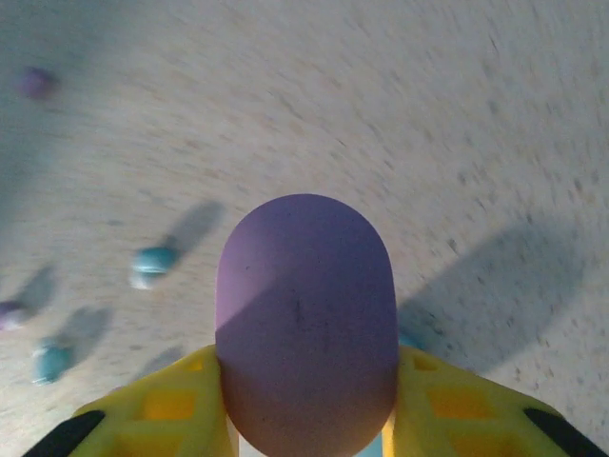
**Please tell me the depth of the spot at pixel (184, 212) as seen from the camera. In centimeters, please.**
21 cm

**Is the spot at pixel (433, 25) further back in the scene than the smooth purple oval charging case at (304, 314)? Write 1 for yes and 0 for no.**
1

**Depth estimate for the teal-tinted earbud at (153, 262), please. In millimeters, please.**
200 mm

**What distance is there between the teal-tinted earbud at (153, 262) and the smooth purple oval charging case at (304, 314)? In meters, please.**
0.15 m

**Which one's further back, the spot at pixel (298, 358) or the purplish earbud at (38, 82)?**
The purplish earbud at (38, 82)

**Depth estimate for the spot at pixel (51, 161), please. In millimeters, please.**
241 mm

